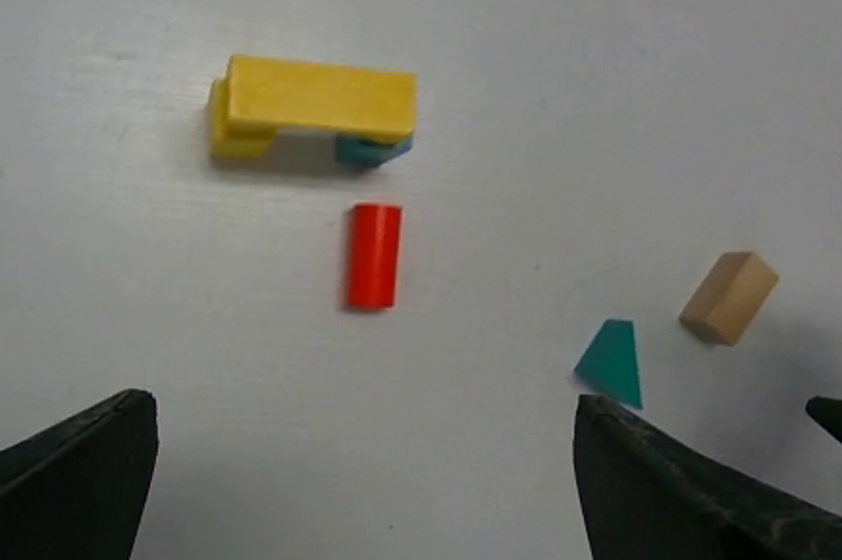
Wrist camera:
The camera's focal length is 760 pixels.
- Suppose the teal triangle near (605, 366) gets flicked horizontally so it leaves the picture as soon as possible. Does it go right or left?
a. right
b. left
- a. right
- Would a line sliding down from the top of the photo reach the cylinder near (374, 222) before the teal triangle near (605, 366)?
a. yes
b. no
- a. yes
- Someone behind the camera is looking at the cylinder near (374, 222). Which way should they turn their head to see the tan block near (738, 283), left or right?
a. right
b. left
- a. right
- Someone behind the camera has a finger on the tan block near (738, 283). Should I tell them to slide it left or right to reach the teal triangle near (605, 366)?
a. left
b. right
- a. left
